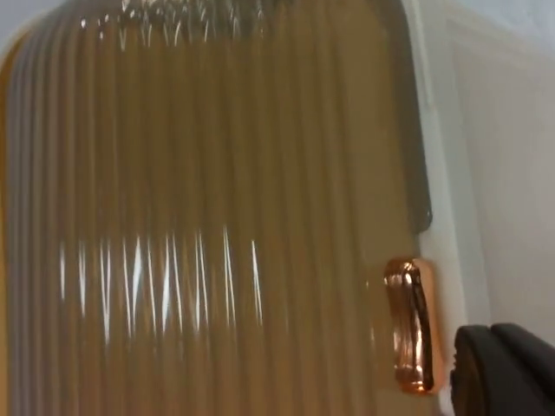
> Figure out the depth difference between the surface at column 517, row 137 and the closer surface at column 409, row 41
Give it in cm. Round it.
approximately 6 cm
> distance from camera to the surface at column 491, row 206 (cm)? Round it.
approximately 23 cm
> Give me the depth of the surface at column 429, row 191. Give it in cm. Round it.
approximately 19 cm
> Estimate depth: the surface at column 442, row 212. Give it in cm. Round it.
approximately 19 cm
> the depth at the surface at column 420, row 23 (cm)? Round it.
approximately 22 cm
> How far is the surface at column 420, row 23 located from the surface at column 491, row 206 (cm)? Round it.
approximately 8 cm
